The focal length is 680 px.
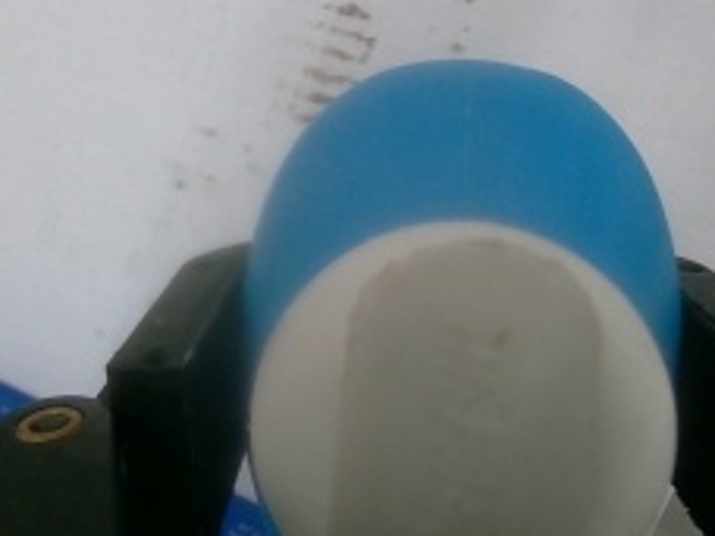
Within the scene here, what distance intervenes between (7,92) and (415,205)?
0.367 metres

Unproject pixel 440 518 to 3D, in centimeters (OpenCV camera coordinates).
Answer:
(0.9, 2.6, 7.1)

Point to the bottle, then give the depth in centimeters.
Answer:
[459,368], 6.9 centimeters

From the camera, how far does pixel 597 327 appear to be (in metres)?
0.068

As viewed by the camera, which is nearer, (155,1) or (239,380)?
(239,380)

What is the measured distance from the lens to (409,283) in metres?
0.069

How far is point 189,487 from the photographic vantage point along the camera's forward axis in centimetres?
7.7

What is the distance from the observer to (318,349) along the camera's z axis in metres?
0.071

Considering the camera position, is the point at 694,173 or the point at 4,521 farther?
the point at 694,173

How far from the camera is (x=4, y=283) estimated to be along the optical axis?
0.383 metres

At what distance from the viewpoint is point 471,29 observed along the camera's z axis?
32.8 cm

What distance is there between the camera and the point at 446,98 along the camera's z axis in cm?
8.8

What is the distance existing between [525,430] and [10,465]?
0.166 ft

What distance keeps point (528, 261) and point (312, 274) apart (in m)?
0.023

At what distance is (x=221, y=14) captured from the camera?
347 millimetres

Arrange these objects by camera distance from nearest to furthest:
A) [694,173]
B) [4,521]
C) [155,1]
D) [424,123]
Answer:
1. [4,521]
2. [424,123]
3. [694,173]
4. [155,1]

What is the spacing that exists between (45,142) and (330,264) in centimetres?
34.7

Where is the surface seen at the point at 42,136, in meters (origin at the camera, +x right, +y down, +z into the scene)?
(-0.170, -0.071, 0.370)
